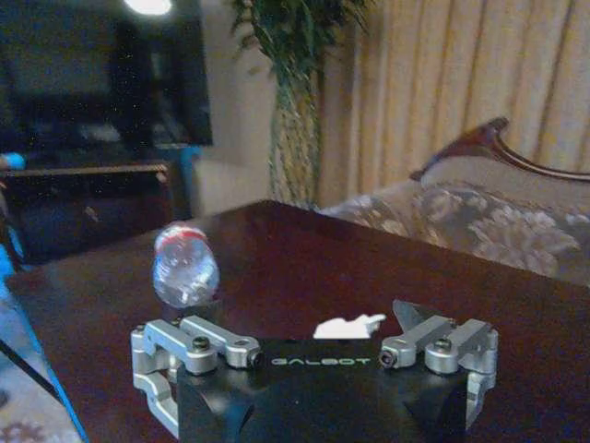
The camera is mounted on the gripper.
* **distance camera to the surface at (466, 107):** 1.99 m
* **nearer of the surface at (467, 169) and the surface at (479, 201):** the surface at (479, 201)
* **range offset the surface at (178, 216) behind the surface at (98, 135):** 0.32 m
* **the surface at (331, 76) observed depth:** 2.50 m
* **dist the surface at (178, 216) to the surface at (98, 135):** 0.67 m
